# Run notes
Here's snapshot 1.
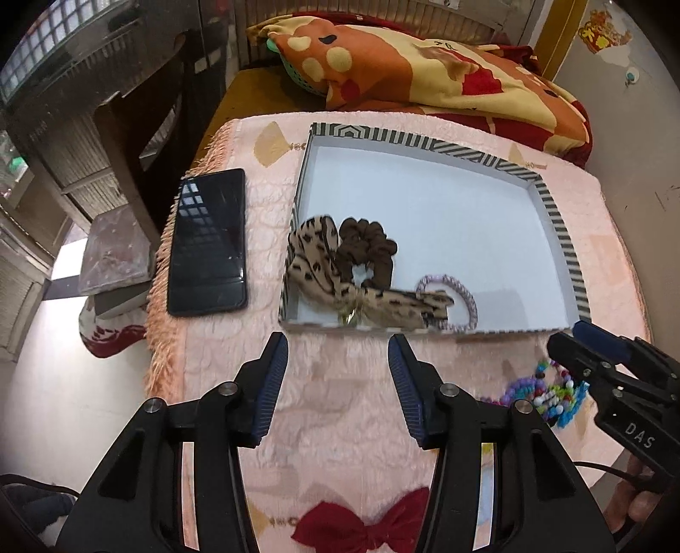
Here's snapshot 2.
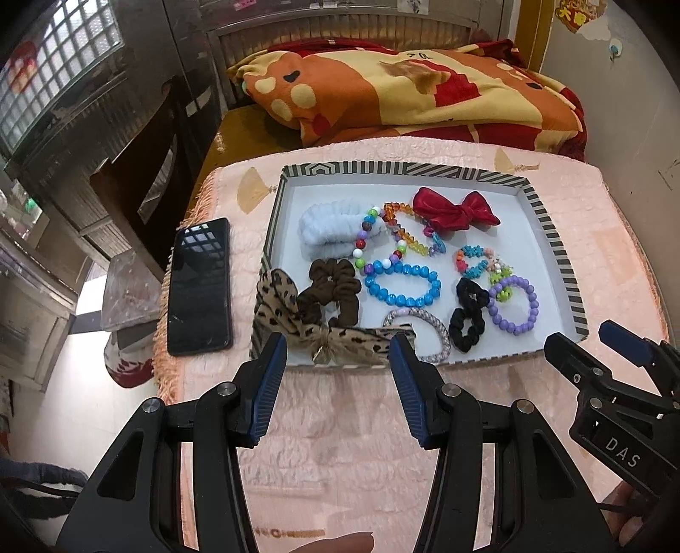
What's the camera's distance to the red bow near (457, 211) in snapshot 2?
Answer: It's roughly 0.262m from the lens.
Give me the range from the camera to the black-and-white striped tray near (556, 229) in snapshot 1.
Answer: I'd estimate 0.251m.
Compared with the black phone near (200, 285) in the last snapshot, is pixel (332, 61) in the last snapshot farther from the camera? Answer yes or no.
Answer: yes
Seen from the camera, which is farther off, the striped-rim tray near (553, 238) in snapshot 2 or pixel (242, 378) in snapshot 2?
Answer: The striped-rim tray near (553, 238) in snapshot 2 is farther.
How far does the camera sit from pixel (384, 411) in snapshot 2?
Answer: Roughly 0.195m from the viewpoint.
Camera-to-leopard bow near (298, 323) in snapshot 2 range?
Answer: The leopard bow near (298, 323) in snapshot 2 sits about 0.196m away.
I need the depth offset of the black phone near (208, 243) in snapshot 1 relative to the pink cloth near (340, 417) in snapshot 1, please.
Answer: Around 0.040m, I think.
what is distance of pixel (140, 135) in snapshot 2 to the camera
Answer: The camera is 0.261m from pixel (140, 135) in snapshot 2.
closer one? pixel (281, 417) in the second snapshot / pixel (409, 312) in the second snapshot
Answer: Pretty sure it's pixel (281, 417) in the second snapshot.
